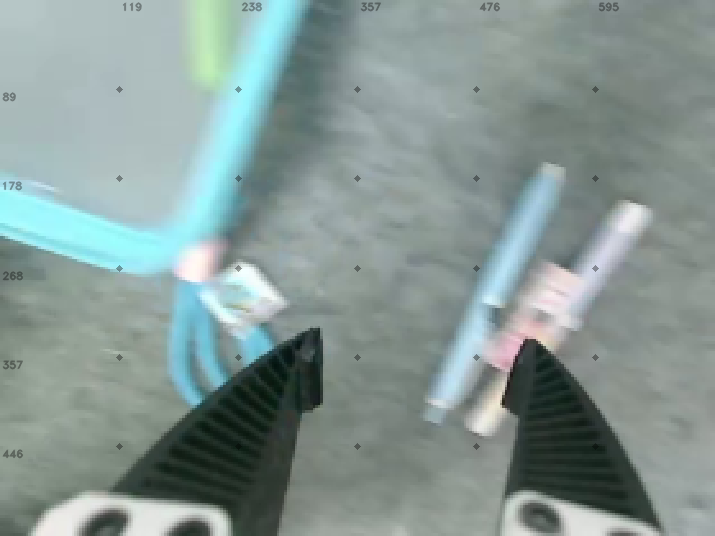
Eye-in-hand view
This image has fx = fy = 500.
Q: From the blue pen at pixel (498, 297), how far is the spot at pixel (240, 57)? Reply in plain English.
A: Estimated: 16.6 cm.
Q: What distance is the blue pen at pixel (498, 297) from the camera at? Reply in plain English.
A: It's 25.2 cm away.
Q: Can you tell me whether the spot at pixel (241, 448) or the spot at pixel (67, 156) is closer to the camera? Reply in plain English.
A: The spot at pixel (241, 448) is the nearer one.
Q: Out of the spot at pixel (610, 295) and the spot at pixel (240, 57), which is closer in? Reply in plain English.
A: Looks like the spot at pixel (240, 57).
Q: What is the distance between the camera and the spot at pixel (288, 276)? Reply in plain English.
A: The camera is 25.1 cm from the spot at pixel (288, 276).
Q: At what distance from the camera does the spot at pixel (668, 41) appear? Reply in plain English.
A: The depth is 23.8 cm.
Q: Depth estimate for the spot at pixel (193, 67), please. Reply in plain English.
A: Roughly 22.6 cm from the viewpoint.
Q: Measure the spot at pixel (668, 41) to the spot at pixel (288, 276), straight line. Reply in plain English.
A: ~21.4 cm
